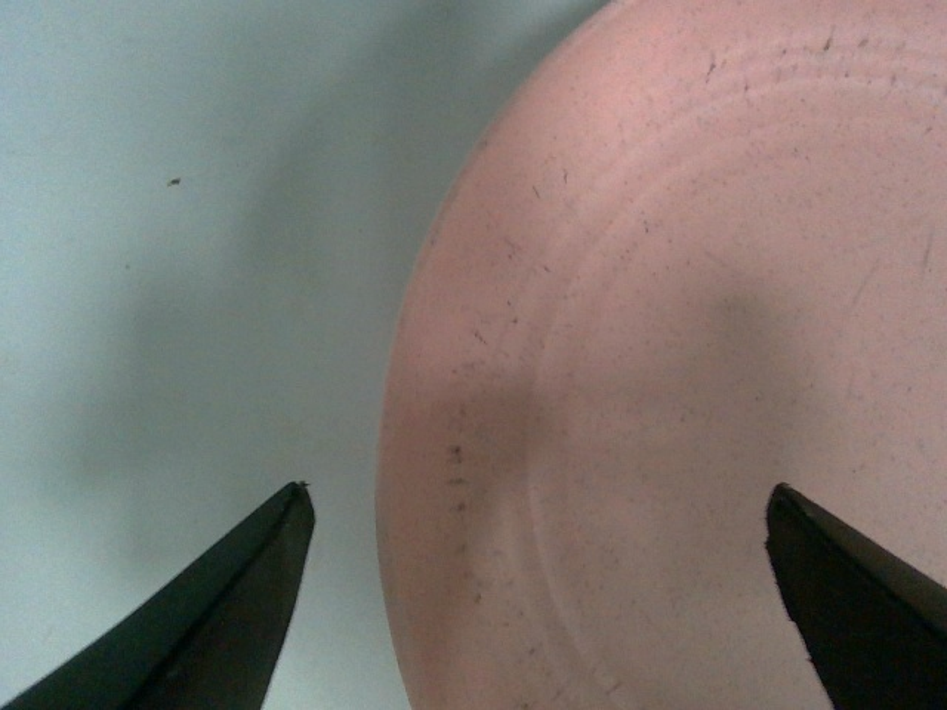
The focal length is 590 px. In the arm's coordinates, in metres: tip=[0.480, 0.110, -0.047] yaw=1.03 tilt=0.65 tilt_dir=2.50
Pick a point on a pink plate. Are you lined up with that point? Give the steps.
Pink plate: at (675, 303)
Going straight down, the gripper lands at: (505, 477)
Error right in the image ≈ 0.040 m
Error up in the image ≈ 0.040 m
Image right, in the arm's axes = (cos(yaw), sin(yaw)) = (cos(1.03), sin(1.03)) = (0.515, 0.857)
Image up, in the arm's axes = (-sin(yaw), cos(yaw)) = (-0.857, 0.515)
Move = error right × image right + error up × image up = 0.040 × (0.515, 0.857) + 0.040 × (-0.857, 0.515) = (-0.014, 0.055) m
Target = tip + move = (0.480, 0.110) + (-0.014, 0.055) = (0.466, 0.165) m
Distance to move = √((-0.014)² + 0.055²) = 0.057 m
Lined up (within 0.02 m)? 0.057 ≥ 0.02, so no
